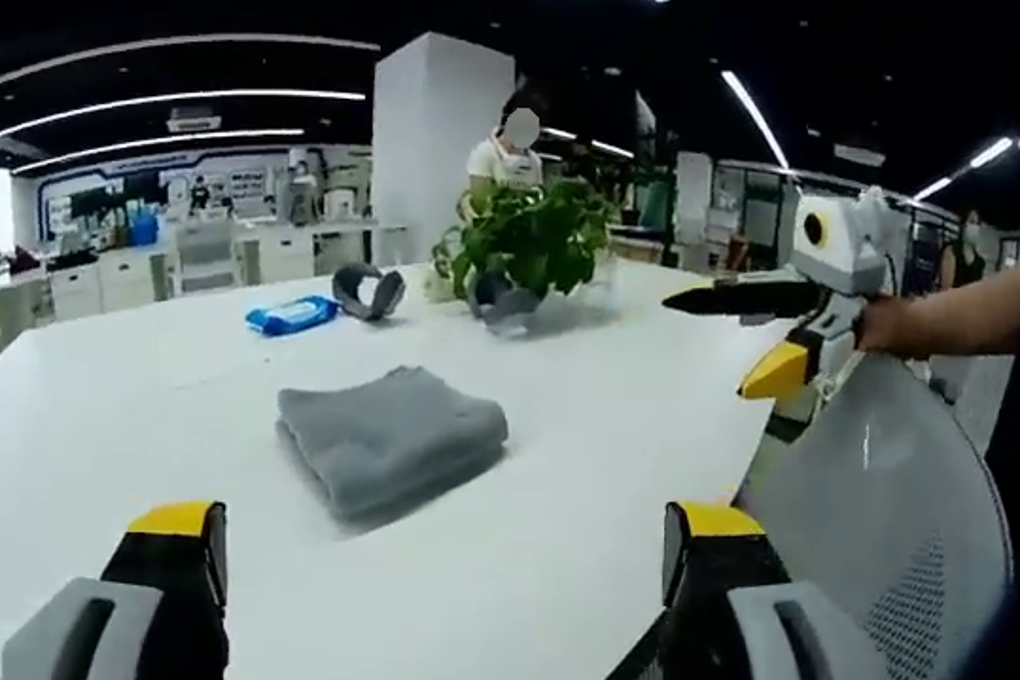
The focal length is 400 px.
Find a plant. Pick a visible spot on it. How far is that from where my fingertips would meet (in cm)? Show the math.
Where the fingertips would meet: pixel (451, 478), depth ≈ 12.4 cm
Plant: pixel (540, 237), depth ≈ 74.5 cm
Ahead = object depth - fingertip depth = 74.5 - 12.4 = 62.1 cm
Right of the fingertips ≈ 15.7 cm
Down from the fingertips ≈ -21.6 cm
Straight-line distance = √(ahead² + right² + down²) = √(62.1² + 15.7² + (-21.6)²) = 67.6 cm
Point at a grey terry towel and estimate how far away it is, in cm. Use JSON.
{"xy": [396, 436], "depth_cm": 34.4}
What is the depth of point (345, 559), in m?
0.243
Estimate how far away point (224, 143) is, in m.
5.145
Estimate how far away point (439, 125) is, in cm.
325.0
